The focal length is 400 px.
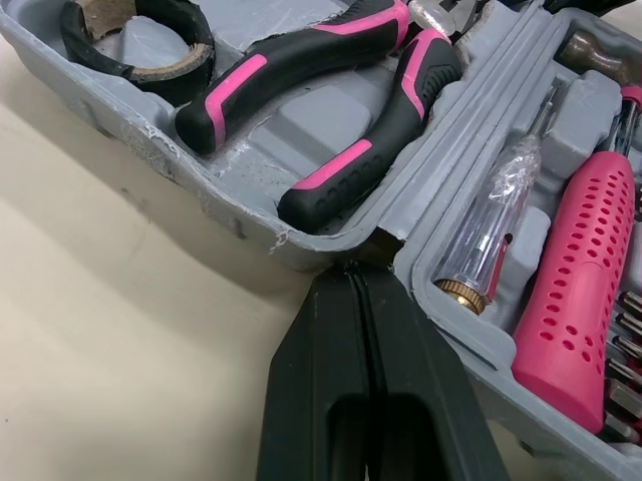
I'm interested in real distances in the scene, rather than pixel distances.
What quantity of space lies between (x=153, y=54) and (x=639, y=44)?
20.3 cm

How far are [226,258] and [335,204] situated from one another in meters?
0.035

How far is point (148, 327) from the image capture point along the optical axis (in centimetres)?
9.9

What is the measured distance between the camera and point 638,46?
17.2 cm

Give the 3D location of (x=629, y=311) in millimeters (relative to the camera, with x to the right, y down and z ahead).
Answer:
(88, 21, 110)

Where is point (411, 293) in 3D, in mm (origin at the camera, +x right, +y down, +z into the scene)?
(20, 12, 85)

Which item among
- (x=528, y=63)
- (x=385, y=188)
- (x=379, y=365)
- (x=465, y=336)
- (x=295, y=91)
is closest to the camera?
(x=379, y=365)

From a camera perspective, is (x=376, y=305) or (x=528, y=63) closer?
(x=376, y=305)

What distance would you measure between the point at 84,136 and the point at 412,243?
0.101m

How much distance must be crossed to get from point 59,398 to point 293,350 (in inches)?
2.43

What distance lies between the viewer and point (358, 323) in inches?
2.78

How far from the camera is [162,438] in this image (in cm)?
9.0

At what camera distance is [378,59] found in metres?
0.147

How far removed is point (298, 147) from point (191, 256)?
4.5cm

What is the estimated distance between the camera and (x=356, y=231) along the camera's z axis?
0.092m

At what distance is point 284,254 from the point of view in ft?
0.307

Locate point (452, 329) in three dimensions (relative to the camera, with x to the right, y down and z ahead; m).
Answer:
(0.028, 0.019, 0.082)

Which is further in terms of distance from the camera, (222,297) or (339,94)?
(339,94)

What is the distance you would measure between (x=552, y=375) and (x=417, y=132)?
0.251 ft

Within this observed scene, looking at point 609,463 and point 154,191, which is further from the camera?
point 154,191

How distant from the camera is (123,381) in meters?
0.093

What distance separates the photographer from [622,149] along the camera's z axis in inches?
5.64

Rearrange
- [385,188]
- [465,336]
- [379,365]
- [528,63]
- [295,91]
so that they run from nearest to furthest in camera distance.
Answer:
[379,365] < [465,336] < [385,188] < [295,91] < [528,63]
